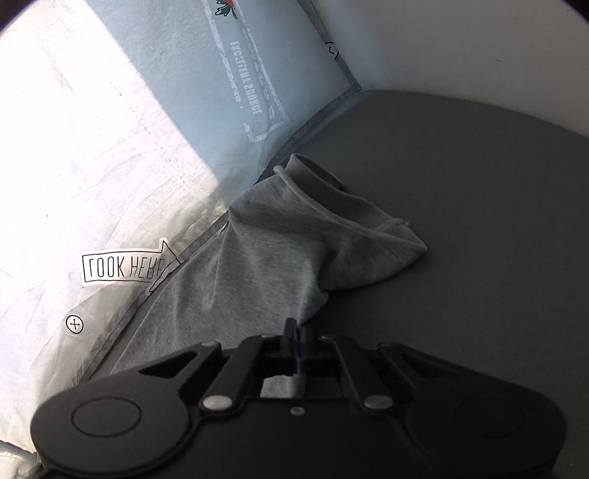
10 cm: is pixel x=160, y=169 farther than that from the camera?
Yes.
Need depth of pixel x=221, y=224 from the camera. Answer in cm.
About 29.3 cm.
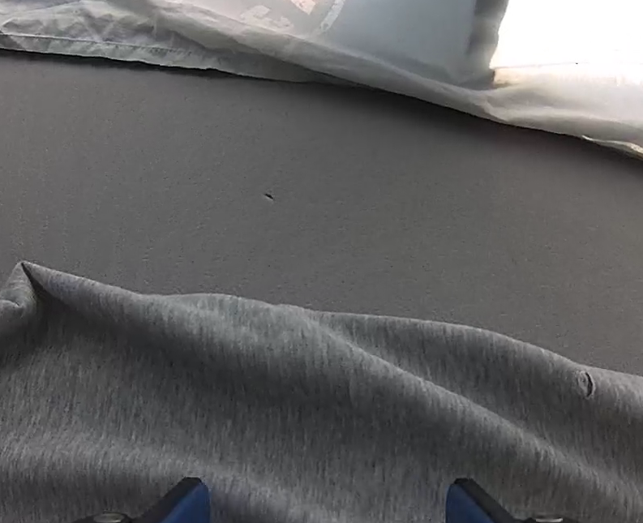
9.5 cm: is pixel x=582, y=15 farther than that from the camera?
Yes.
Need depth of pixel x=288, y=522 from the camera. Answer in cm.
About 18.2 cm.
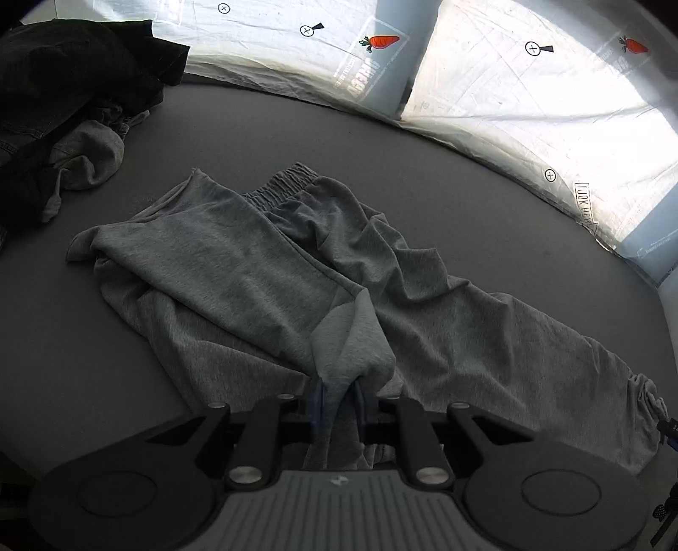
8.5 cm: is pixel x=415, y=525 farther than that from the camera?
No.
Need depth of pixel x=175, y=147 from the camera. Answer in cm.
About 41.1 cm.
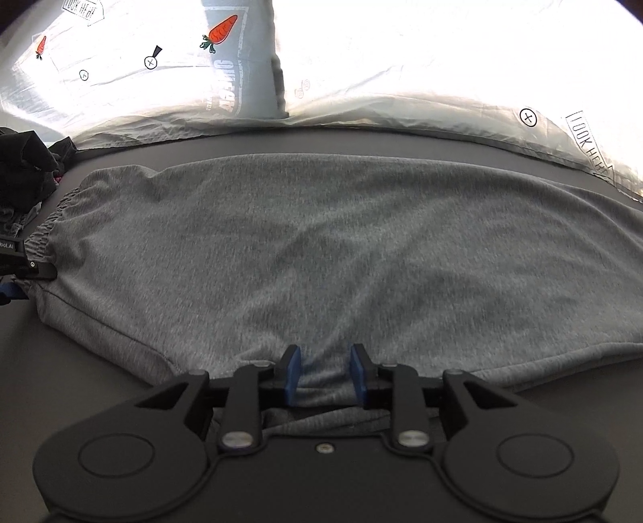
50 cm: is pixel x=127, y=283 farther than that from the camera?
No.
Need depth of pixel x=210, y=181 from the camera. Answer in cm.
About 27.2 cm.
